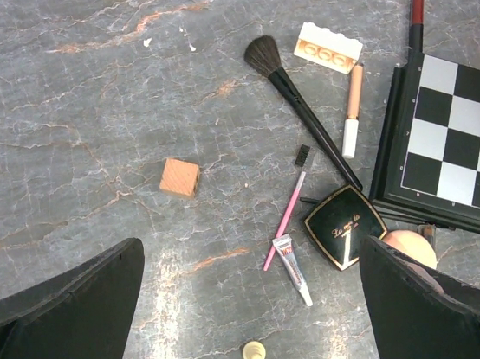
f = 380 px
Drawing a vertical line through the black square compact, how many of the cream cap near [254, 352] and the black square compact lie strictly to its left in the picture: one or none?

one

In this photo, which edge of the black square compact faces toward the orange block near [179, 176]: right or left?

left

